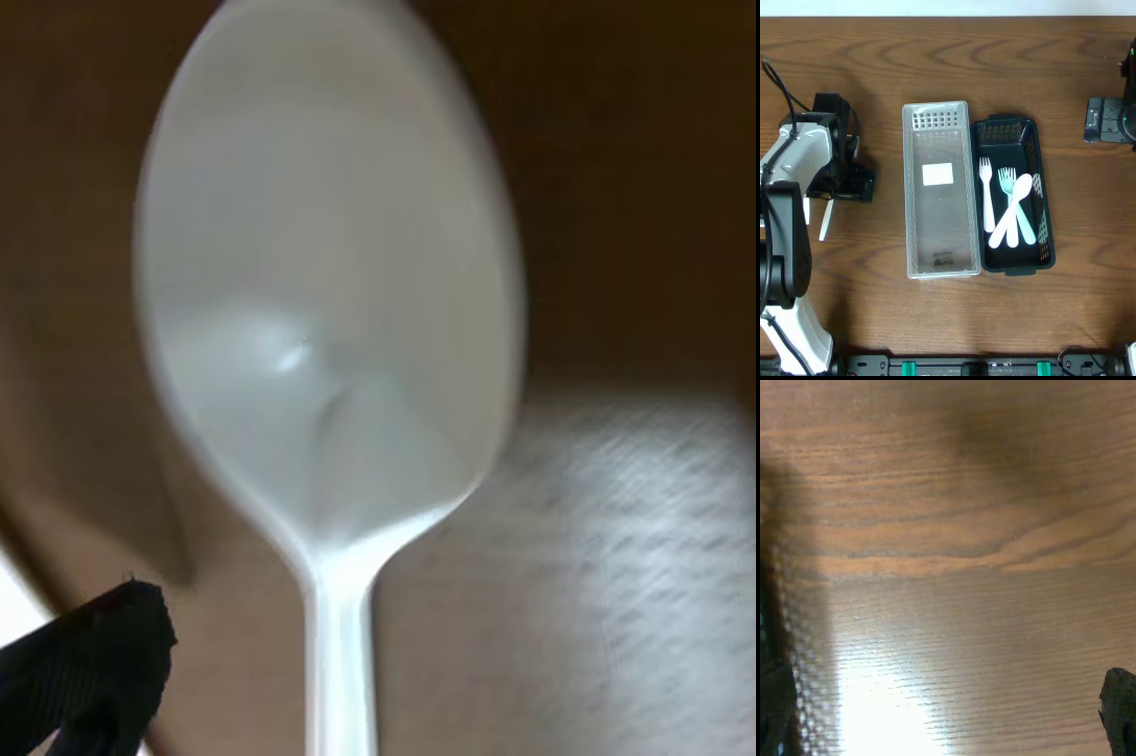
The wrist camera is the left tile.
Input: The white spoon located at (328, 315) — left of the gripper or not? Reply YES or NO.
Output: YES.
